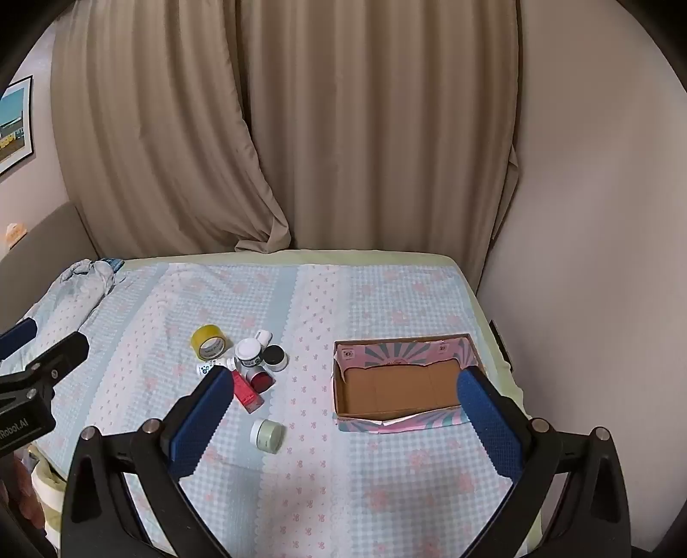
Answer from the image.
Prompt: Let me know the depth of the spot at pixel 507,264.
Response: 85.1 centimeters

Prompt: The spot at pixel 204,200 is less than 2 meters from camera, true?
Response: yes

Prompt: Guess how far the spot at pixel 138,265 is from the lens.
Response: 98.7 centimeters

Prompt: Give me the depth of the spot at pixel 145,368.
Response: 59.1 centimeters

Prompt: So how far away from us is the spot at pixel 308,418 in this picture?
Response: 53.2 centimeters

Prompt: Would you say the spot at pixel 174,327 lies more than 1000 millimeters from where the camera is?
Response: no

